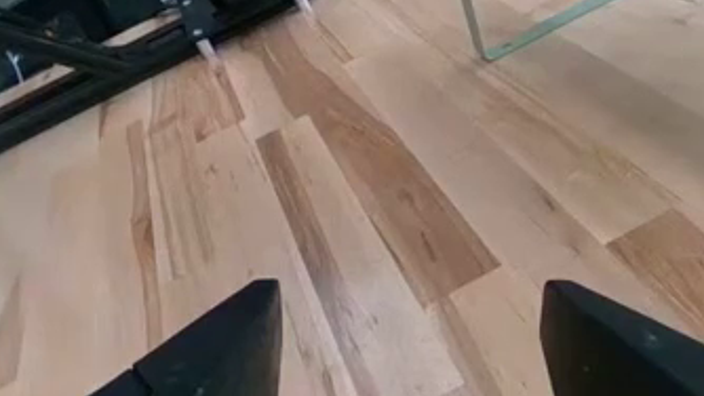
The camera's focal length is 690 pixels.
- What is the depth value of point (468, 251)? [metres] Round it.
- Estimated at 0.35 m.
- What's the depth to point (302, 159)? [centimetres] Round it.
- Its depth is about 47 cm.
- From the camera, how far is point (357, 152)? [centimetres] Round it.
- It's about 46 cm away.
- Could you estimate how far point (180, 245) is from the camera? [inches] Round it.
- 18 in from the camera.
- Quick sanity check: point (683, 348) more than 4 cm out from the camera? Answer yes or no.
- Yes
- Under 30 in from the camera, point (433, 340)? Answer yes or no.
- Yes
